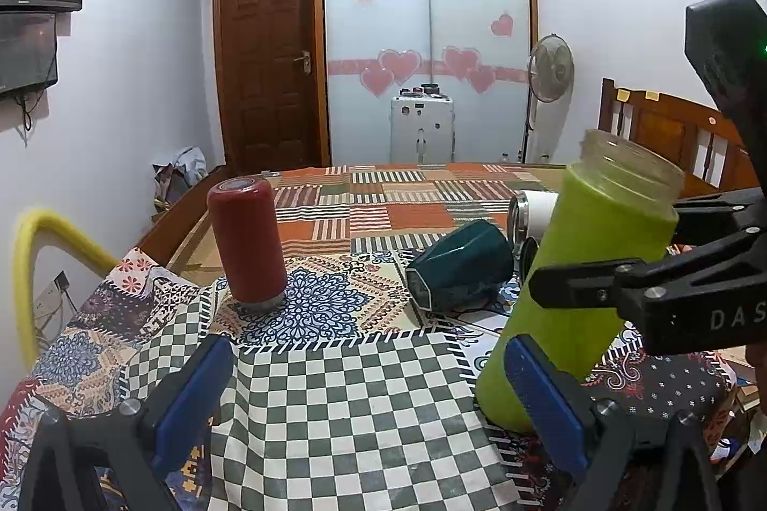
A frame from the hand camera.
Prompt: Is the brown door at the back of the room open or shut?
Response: The brown door at the back of the room is shut.

Prompt: Jaw opening for the dark green cup at [458, 268]?
Response: 0.064m

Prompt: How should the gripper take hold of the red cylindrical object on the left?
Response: The gripper should close its jaws gently around the sides of the cylinder near its middle and lift it straight up.

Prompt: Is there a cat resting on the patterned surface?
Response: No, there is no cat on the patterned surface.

